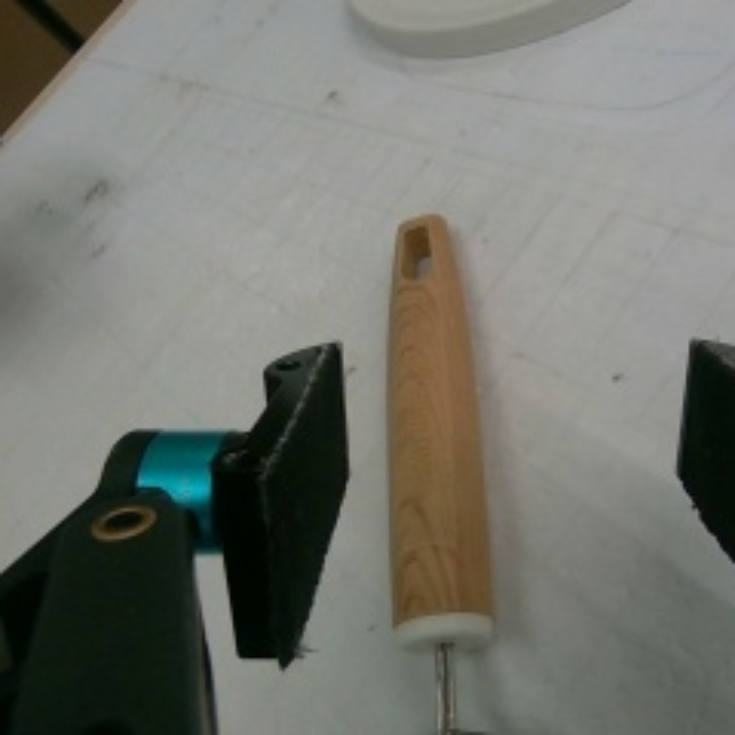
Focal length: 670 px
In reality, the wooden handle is 0.021 m wide.
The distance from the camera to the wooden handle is 0.154 m.
